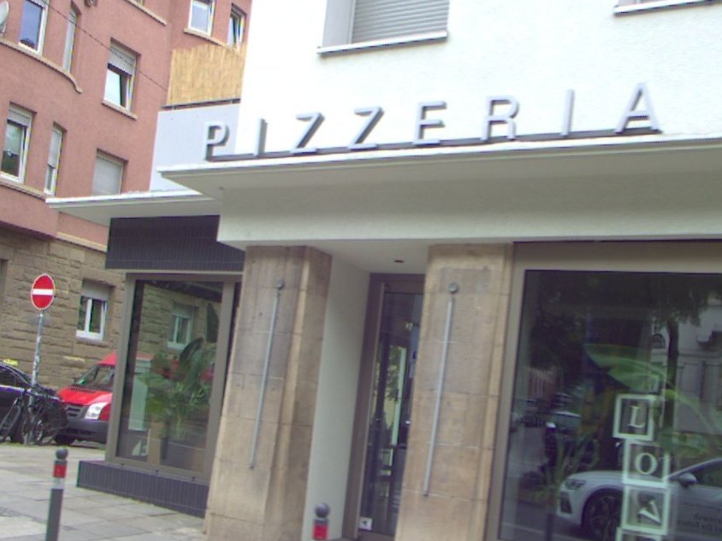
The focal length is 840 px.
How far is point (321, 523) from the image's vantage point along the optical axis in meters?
7.42

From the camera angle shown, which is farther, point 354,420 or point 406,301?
point 406,301

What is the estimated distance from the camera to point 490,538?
19.8ft

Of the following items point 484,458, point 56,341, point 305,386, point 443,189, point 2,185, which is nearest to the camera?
point 484,458

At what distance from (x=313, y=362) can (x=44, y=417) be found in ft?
29.4

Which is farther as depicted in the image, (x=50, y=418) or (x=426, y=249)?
(x=50, y=418)

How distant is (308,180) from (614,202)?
2.45m

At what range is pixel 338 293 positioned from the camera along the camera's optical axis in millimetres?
7658

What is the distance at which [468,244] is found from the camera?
6503mm

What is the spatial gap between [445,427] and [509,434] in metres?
0.48

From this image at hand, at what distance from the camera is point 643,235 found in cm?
575

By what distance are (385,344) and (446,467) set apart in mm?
2323

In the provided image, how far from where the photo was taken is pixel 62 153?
23953 millimetres

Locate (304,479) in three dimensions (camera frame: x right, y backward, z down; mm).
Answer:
(-496, -7177, 1746)

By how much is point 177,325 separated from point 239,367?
68.9ft

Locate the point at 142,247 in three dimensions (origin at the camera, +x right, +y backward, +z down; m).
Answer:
(-2.37, -9.20, -0.23)

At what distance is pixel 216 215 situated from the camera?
8674mm

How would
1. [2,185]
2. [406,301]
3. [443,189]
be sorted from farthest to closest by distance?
[2,185], [406,301], [443,189]

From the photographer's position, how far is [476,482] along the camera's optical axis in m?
6.04

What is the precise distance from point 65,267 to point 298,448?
19.0 m

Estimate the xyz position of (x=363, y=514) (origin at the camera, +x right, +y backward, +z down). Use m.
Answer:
(0.03, -7.86, 2.24)

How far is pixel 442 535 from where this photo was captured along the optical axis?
6019 millimetres

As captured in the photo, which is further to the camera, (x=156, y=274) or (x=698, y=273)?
(x=156, y=274)
